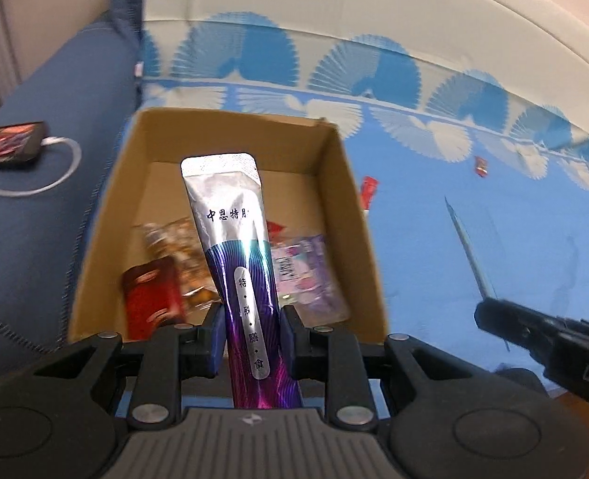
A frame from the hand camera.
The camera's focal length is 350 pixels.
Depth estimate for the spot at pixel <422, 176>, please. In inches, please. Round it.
Close to 25 inches.
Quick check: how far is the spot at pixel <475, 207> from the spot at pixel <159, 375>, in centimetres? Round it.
~68 centimetres
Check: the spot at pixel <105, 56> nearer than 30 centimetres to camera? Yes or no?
no
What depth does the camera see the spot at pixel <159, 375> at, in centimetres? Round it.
The camera is 7 centimetres from the spot at pixel <159, 375>.
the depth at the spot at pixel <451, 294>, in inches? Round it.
The camera is 19 inches from the spot at pixel <451, 294>.
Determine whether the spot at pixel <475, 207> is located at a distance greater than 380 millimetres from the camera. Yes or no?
yes
